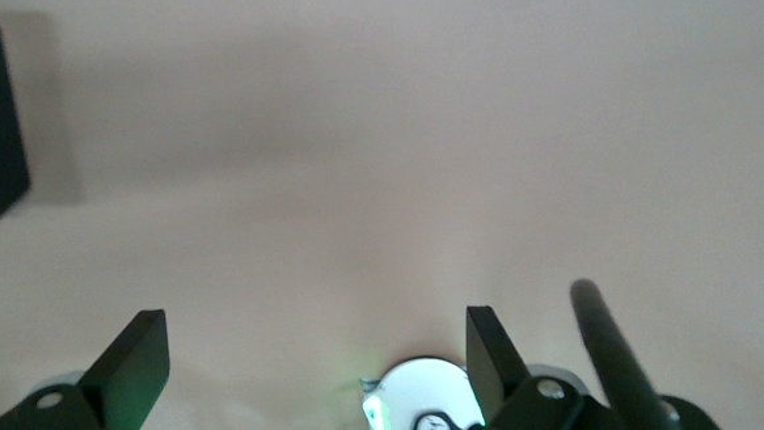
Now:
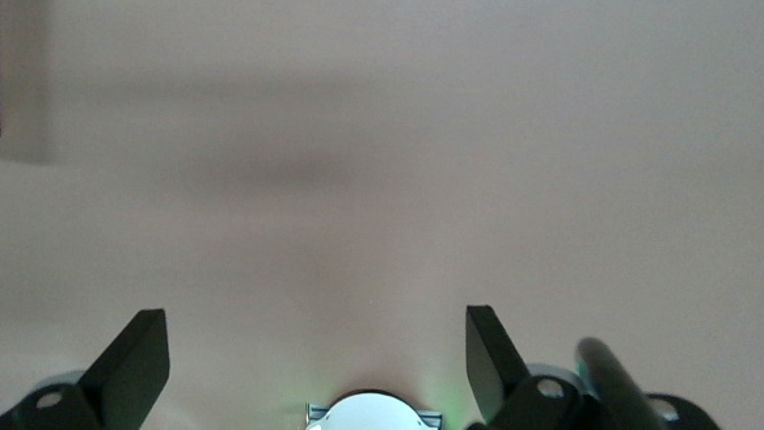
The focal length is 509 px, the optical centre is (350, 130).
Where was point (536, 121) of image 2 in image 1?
[535, 90]
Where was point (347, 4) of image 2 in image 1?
[347, 10]
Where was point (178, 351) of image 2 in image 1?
[234, 353]
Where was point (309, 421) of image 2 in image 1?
[364, 394]
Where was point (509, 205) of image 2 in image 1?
[519, 170]
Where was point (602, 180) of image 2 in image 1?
[600, 134]
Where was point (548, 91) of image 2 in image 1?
[542, 62]
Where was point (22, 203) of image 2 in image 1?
[63, 243]
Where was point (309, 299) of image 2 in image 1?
[349, 285]
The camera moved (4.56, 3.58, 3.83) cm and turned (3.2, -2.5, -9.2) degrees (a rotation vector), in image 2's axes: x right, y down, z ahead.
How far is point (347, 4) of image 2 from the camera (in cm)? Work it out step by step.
Match in image 1: (347, 10)
Lens distortion: small
With the camera's turn undone = (347, 10) rotated by (-3.2, 2.5, 9.2) degrees = (386, 42)
Parallax in x = 386 - 347 = 39 px
Pixels from centre = 386 - 350 = 36 px
Depth = (focal length · move right - pixels from centre · move ahead) / parallax = (509 · 4.56 - 36 · 3.83) / 39 = (2321.04 - 137.88) / 39 = 2183.16 / 39 = 56.0 cm
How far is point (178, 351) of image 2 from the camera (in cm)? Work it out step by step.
Match in image 1: (234, 353)
Lens distortion: small
With the camera's turn undone = (234, 353) rotated by (-3.2, 2.5, 9.2) degrees = (218, 365)
Parallax in x = 218 - 178 = 40 px
Pixels from centre = 218 - 350 = -132 px
Depth = (focal length · move right - pixels from centre · move ahead) / parallax = (509 · 4.56 - (-132) · 3.83) / 40 = (2321.04 - (-505.56)) / 40 = 2826.6 / 40 = 70.7 cm
